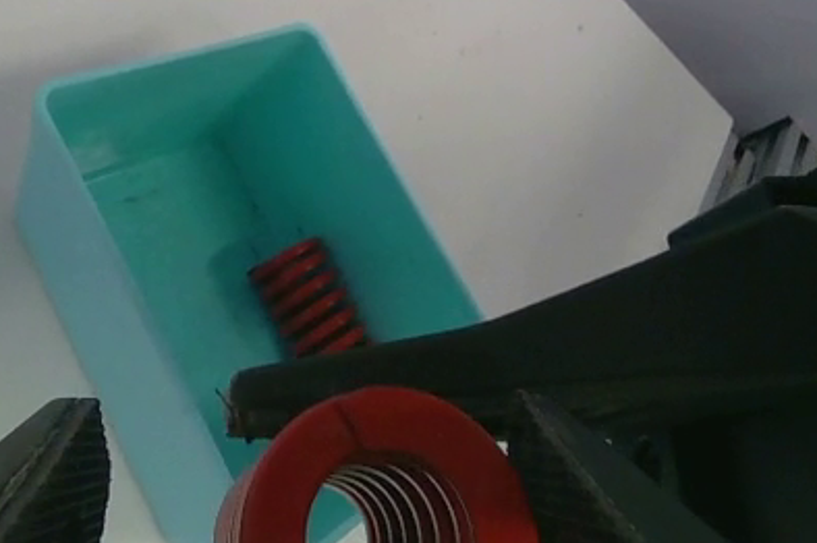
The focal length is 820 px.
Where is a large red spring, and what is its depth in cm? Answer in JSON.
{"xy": [299, 284], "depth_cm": 29.6}
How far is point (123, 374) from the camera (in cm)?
23.2
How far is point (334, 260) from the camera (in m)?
0.298
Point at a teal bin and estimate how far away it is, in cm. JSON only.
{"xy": [175, 170], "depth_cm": 31.3}
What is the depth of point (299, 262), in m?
0.296
